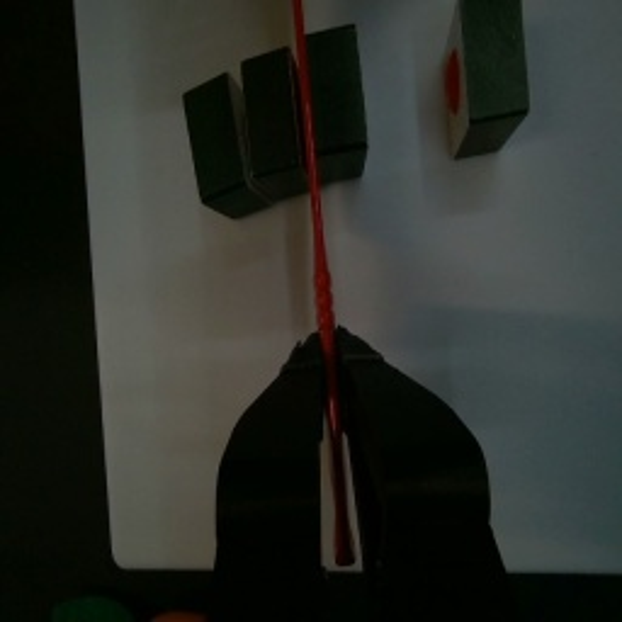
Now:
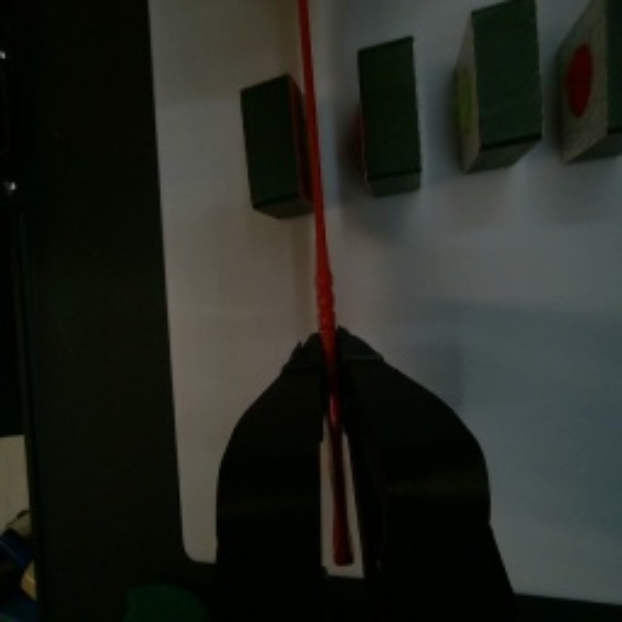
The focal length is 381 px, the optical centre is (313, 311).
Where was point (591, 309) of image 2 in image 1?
[471, 290]
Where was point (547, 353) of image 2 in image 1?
[436, 335]
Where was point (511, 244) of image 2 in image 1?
[396, 234]
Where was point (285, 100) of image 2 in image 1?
moved
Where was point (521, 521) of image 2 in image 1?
hidden
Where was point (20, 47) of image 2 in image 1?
out of view
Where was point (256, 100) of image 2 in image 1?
moved
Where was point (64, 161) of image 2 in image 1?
out of view
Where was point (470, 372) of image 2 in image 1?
hidden
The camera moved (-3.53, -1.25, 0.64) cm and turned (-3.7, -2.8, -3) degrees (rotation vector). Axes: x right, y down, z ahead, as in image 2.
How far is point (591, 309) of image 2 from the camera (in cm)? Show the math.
In image 1: (471, 290)
Lens distortion: small
Corrected for the turn = (471, 290) rotated by (3.7, 2.8, 3) degrees = (496, 274)
Parallax in x = 496 − 591 = -95 px
Pixels from centre = 496 − 313 = 183 px
Depth = (focal length × move right − pixels from centre × move ahead) / parallax = (381 × (-3.53) − 183 × 0.64) / (-95) = (-1344.93 − 117.12) / (-95) = -1462.05 / (-95) = 15.4 cm
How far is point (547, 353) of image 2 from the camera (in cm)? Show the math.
In image 1: (436, 335)
Lens distortion: small, but non-square pixels can throw off triangulation
Estimated depth ≈ 15.3 cm
